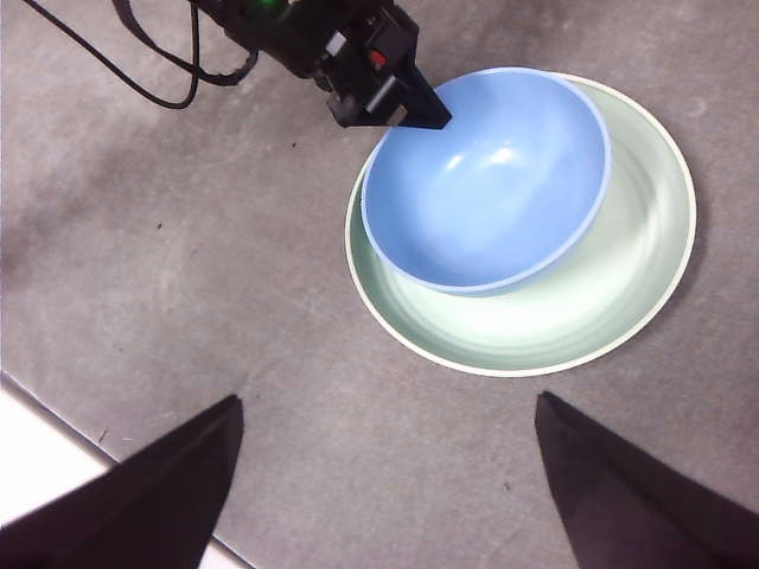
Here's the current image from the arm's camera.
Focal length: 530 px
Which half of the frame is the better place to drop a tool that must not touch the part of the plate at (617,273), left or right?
Left.

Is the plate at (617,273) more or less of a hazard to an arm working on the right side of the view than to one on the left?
More.

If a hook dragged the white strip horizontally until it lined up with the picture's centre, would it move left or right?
Right.

